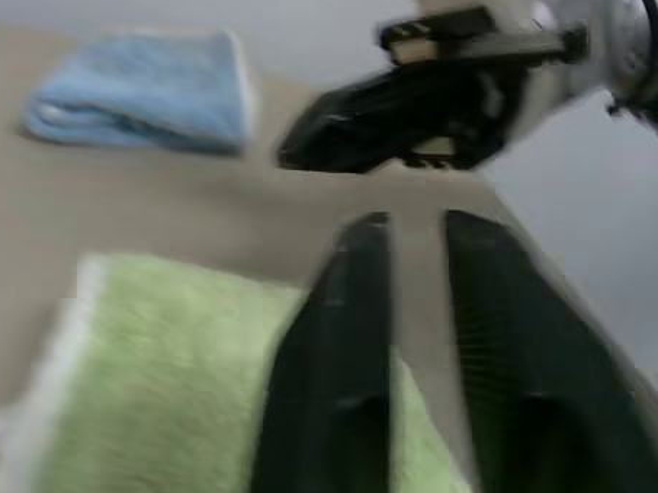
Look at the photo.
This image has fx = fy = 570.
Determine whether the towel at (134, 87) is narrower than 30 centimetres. Yes.
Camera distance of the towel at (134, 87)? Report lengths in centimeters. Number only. 36
